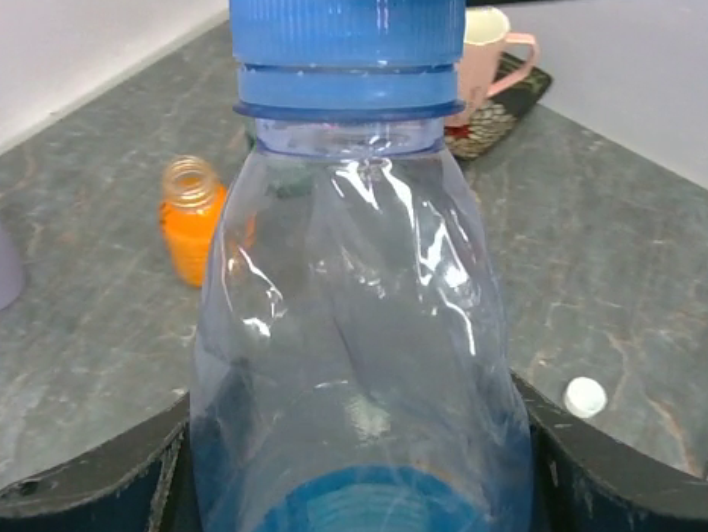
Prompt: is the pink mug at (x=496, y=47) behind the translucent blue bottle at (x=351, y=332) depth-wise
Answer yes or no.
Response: Yes.

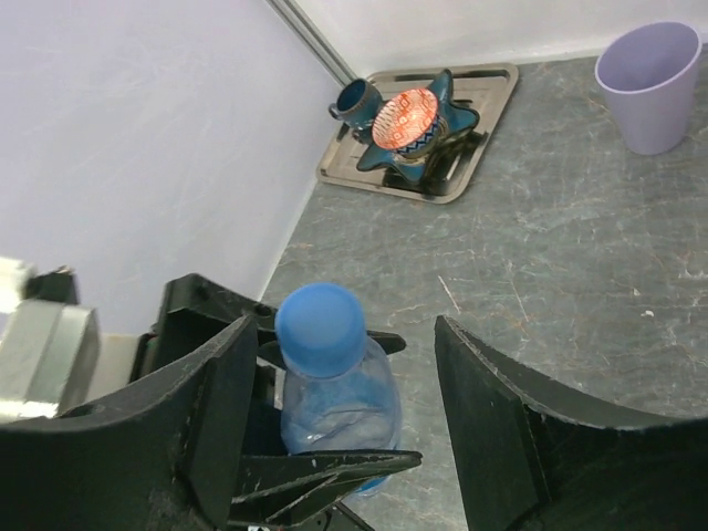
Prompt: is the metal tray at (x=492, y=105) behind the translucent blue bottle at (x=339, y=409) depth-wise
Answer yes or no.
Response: Yes.

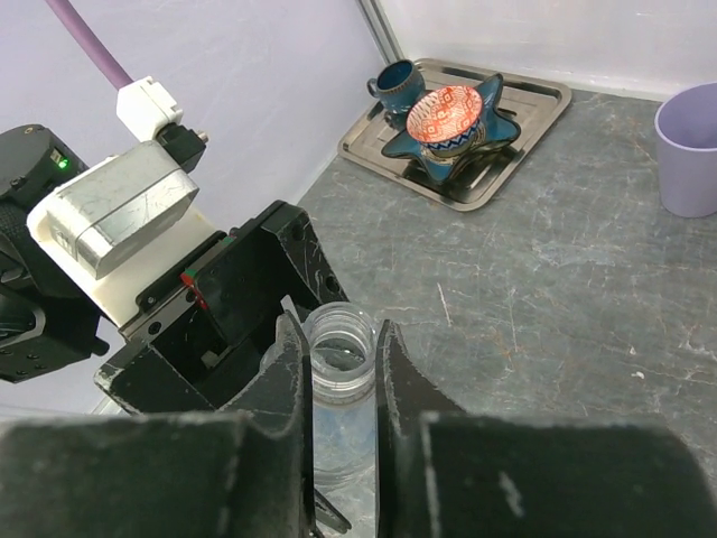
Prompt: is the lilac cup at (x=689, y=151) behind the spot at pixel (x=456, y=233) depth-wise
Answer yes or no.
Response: No.

